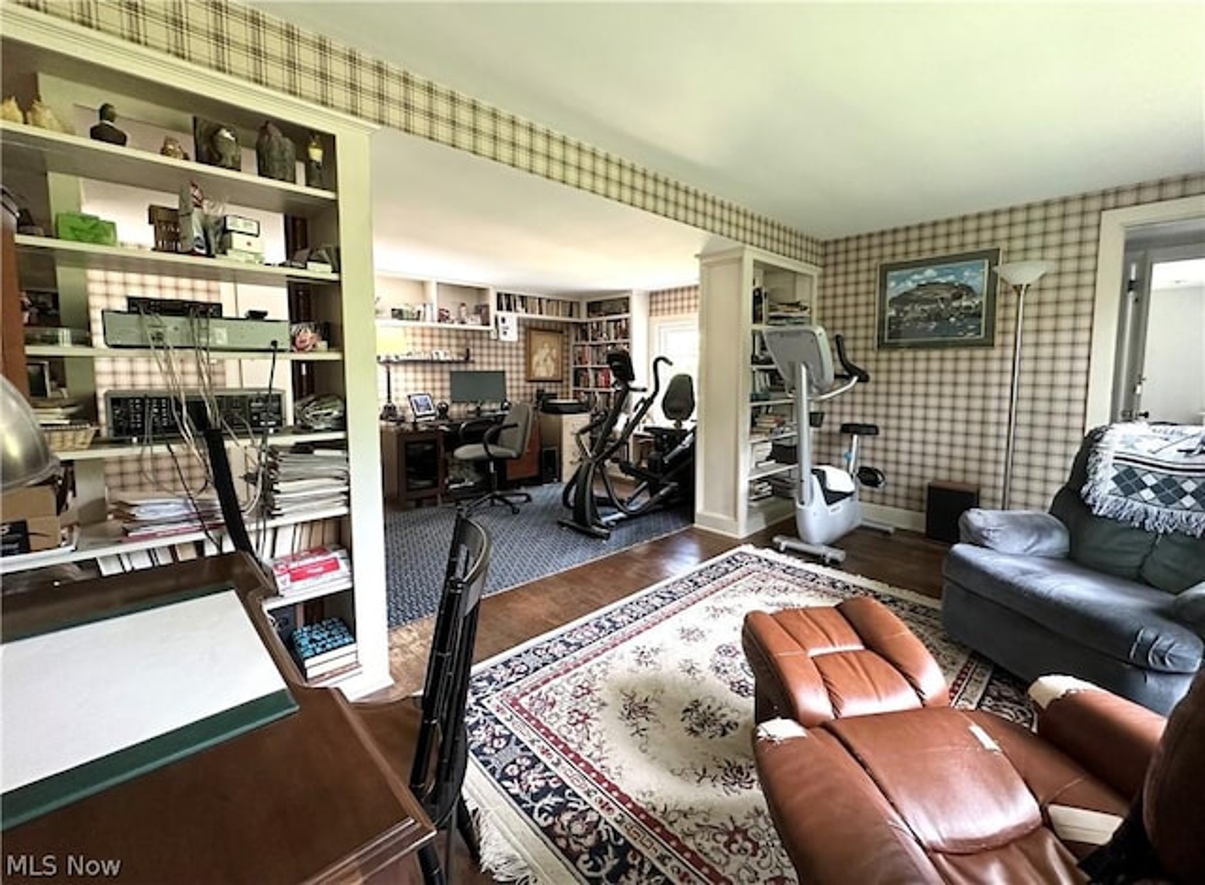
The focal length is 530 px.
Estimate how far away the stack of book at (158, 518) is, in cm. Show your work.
Edges: (109, 516), (221, 516)
Actual size ≈ 34.9 cm
Apparent size = 221 - 109 = 112 px
Distance from the camera = focal length · actual size / apparent size = 530 · 34.9 / 112 = 165.2 cm
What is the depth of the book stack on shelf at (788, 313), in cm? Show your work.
Edges: (766, 314), (811, 312)
Actual size ≈ 36.9 cm
Apparent size = √((811 - 766)² + (314 - 312)²) = 45 px
Distance from the camera = focal length · actual size / apparent size = 530 · 36.9 / 45 = 434.6 cm
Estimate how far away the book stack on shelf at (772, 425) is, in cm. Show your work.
Edges: (750, 428), (793, 428)
Actual size ≈ 34.3 cm
Apparent size = 793 - 750 = 43 px
Distance from the camera = focal length · actual size / apparent size = 530 · 34.3 / 43 = 422.8 cm
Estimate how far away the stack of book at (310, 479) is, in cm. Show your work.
Edges: (263, 485), (349, 485)
Actual size ≈ 30.6 cm
Apparent size = 349 - 263 = 86 px
Distance from the camera = focal length · actual size / apparent size = 530 · 30.6 / 86 = 188.6 cm
